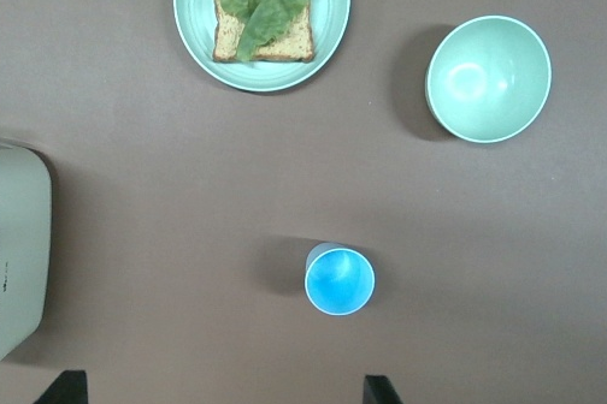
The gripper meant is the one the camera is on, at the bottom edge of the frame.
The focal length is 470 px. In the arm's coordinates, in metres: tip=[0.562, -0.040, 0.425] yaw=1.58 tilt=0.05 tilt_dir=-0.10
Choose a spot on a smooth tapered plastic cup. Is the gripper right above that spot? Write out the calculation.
Smooth tapered plastic cup: at (339, 273)
Where the gripper would land: (249, 227)
Offset right in the picture: about 0.110 m
Offset up in the picture: about -0.057 m
Picture right, in the arm's axes = (cos(yaw), sin(yaw)) = (cos(1.58), sin(1.58)) = (-0.009, 1.000)
Picture up, in the arm's axes = (-sin(yaw), cos(yaw)) = (-1.000, -0.009)
Move = offset right * picture right + offset up * picture up = 0.110 * (-0.009, 1.000) + (-0.057) * (-1.000, -0.009) = (0.056, 0.111) m
New position = tip + move = (0.562, -0.040) + (0.056, 0.111) = (0.618, 0.071) m
Distance to move = sqrt(0.056^2 + 0.111^2) = 0.124 m
Lined up (within 0.02 m)? 0.124 >= 0.02, so no
